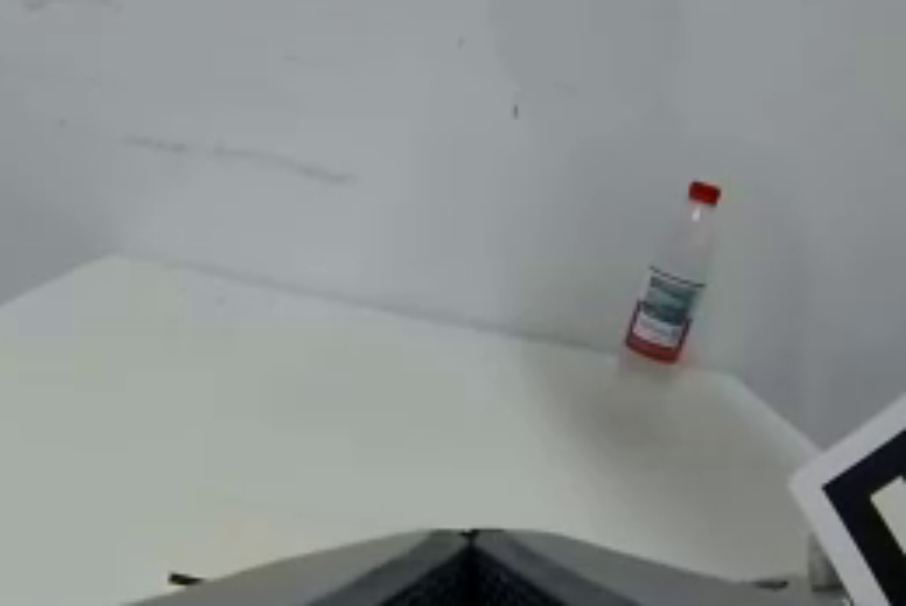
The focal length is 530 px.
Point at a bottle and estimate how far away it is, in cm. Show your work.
Location: (662, 317)
Edges: (647, 359), (710, 188)
Size in the image = √((710 - 647)² + (359 - 188)²) = 182 px
True size ≈ 19.6 cm
Distance = focal length × true size / size in the image = 530 × 19.6 / 182 = 57.1 cm
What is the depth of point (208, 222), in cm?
58.7
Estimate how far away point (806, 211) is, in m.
0.655
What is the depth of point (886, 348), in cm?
71.7
